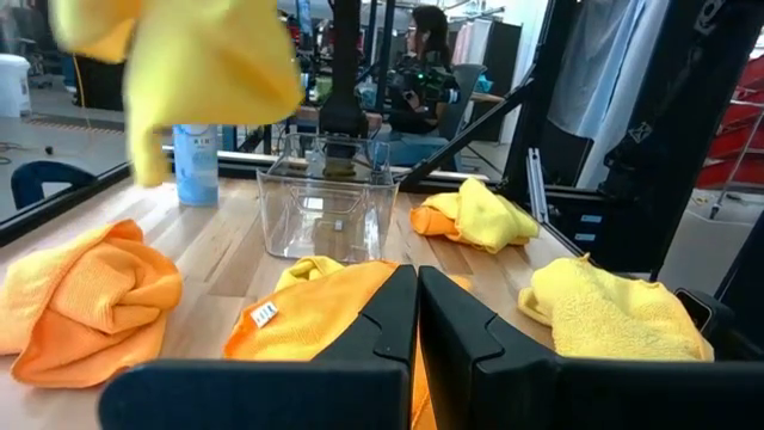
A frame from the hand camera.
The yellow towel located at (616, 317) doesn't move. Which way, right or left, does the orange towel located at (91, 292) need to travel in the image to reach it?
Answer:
Right
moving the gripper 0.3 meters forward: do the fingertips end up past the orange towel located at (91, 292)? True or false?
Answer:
True
